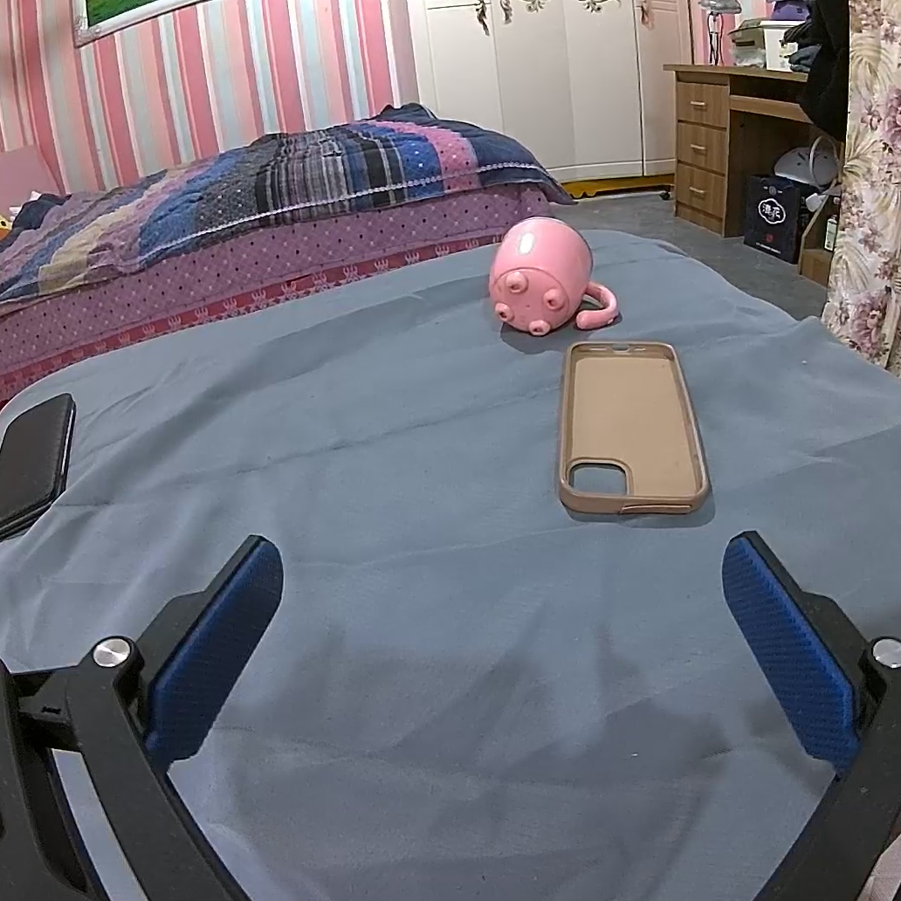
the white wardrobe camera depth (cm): 220
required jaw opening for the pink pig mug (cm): 8
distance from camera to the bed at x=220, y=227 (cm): 108
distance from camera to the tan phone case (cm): 30
